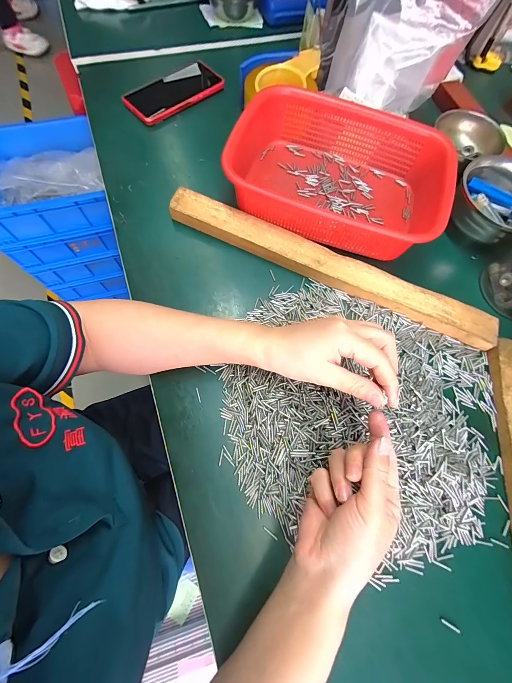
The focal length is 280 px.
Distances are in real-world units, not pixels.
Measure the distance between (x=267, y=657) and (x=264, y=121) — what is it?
0.59 metres

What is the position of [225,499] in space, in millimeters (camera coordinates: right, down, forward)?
(-32, 163, 290)

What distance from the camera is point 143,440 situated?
0.41 m

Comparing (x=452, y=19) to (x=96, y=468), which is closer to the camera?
(x=96, y=468)

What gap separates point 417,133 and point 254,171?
9.11 inches

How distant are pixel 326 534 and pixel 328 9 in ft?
2.18

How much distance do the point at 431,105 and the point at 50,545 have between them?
816 millimetres

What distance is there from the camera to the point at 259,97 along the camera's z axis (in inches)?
15.29

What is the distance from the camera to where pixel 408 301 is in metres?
0.35

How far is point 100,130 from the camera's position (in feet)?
1.49

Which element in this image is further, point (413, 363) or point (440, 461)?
point (413, 363)

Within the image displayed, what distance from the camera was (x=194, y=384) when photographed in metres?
0.33

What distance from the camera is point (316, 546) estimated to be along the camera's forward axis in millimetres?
217

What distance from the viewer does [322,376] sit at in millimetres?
242

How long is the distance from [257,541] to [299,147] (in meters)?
0.54

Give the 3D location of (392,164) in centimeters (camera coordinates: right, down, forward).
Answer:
(21.2, -27.5, 43.8)

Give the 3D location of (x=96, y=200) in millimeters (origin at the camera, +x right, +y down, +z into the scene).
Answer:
(-398, -351, 702)

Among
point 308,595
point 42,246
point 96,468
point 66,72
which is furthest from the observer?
point 66,72

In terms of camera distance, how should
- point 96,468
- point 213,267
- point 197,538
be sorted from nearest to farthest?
point 96,468
point 197,538
point 213,267

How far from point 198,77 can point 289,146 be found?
0.673 ft

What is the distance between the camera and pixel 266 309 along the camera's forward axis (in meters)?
0.36

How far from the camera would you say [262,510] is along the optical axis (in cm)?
28.6

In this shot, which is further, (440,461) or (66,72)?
(66,72)
